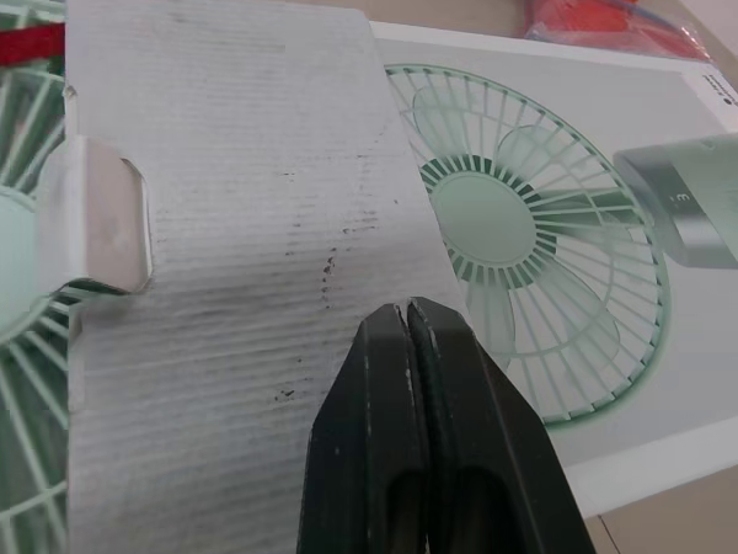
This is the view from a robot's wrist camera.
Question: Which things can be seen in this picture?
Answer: A box with a fan pictured on it, a piece of grey-white cardboard, part of a green fan, something red in clear plastic, and black gripper jaws.

Question: Is the box at pixel column 658, row 286 or point column 36, row 342 the nearer one?
Answer: Point column 36, row 342.

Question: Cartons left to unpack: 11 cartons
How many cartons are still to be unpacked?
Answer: 11 cartons

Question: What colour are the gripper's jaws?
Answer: Black

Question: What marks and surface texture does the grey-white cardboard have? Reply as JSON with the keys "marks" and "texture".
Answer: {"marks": "small dark specks", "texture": "fine ridged lines"}

Question: So how far is point column 36, row 342 from the box at pixel column 658, row 286 (cm)? A rough figure will do.
Answer: 15 cm.

